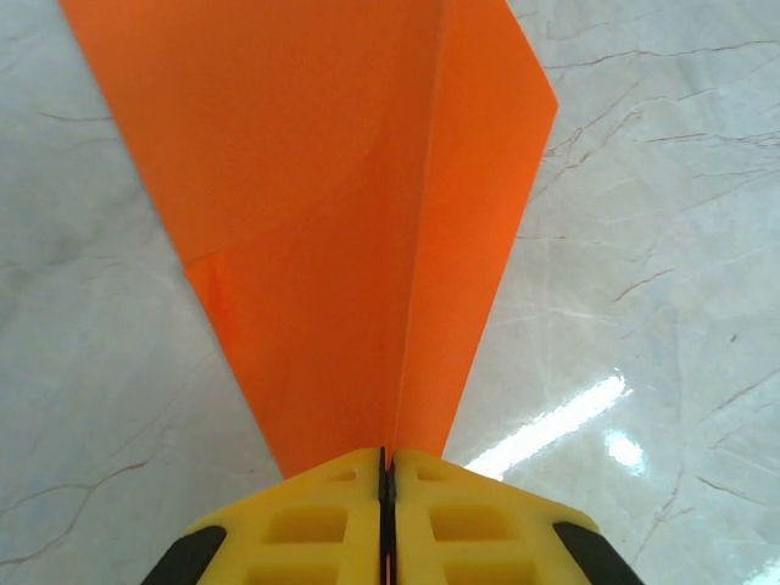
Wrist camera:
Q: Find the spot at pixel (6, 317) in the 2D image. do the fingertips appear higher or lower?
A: lower
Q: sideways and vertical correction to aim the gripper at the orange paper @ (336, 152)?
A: 11 mm left; 53 mm up
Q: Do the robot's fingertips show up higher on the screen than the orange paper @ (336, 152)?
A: no
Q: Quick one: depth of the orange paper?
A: 110 mm
